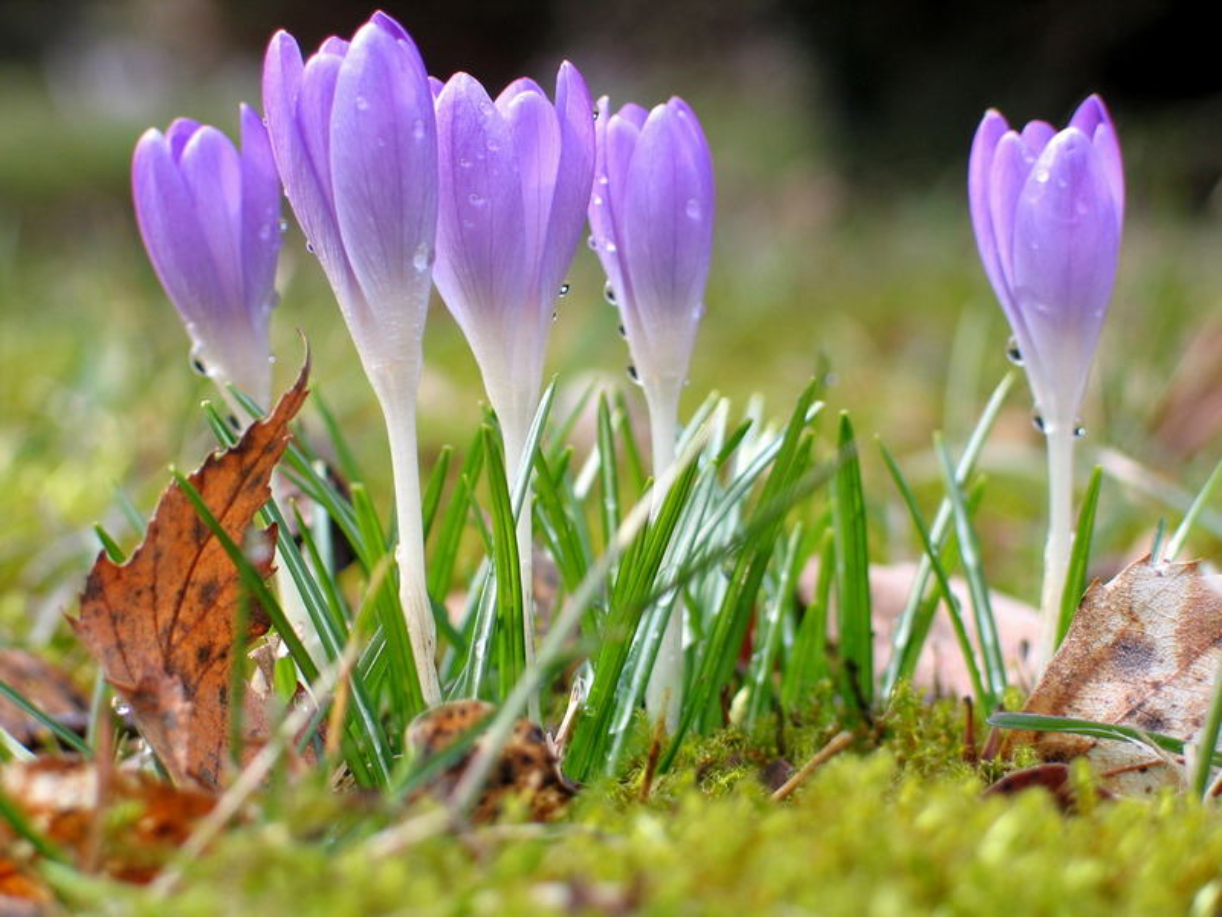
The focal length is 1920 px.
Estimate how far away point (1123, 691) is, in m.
0.292
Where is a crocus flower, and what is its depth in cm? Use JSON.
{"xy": [367, 233], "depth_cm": 26.2}
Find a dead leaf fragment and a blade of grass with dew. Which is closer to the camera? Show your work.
Dead leaf fragment: pixel (188, 605), depth ~ 27.5 cm
Blade of grass with dew: pixel (747, 572), depth ~ 30.3 cm
Comparison: 27.5 < 30.3
Answer: dead leaf fragment
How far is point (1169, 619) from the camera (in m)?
0.290
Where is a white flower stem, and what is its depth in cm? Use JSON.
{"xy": [672, 636], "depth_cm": 29.8}
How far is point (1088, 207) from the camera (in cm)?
28.1
